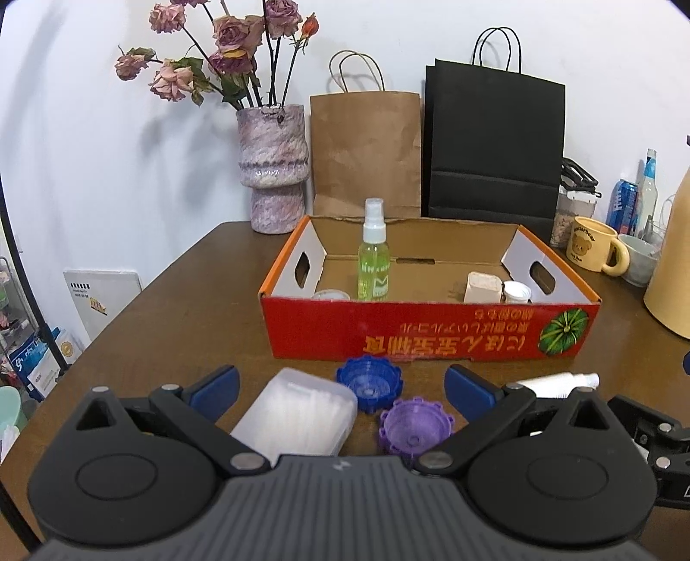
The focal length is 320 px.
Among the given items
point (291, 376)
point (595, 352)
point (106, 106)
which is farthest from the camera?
point (106, 106)

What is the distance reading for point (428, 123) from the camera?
508 mm

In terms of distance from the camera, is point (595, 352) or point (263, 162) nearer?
point (595, 352)

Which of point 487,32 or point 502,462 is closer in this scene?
point 502,462

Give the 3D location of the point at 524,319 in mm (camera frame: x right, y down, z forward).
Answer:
(164, 29, 258)

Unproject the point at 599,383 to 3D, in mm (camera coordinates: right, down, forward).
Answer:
(265, 99, 243)

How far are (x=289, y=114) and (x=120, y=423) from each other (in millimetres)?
547

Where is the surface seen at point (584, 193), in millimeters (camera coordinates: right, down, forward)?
(469, -184, 476)

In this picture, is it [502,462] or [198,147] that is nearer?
[502,462]

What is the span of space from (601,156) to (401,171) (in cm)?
51.2

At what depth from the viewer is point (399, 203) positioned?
22.77 inches

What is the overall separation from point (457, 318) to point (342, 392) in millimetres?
118

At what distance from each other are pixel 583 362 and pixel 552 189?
0.361 metres

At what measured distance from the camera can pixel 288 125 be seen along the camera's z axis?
0.502 m

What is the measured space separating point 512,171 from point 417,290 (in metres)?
0.302

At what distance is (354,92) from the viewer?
1.688 feet

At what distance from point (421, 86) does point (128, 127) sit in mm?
708

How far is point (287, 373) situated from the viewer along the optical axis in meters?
0.228

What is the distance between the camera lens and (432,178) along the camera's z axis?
51.6 cm

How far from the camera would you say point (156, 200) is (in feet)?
2.332

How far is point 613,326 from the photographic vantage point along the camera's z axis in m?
0.323

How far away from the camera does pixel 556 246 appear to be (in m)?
0.550

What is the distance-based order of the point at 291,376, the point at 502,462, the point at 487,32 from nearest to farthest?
the point at 502,462
the point at 291,376
the point at 487,32
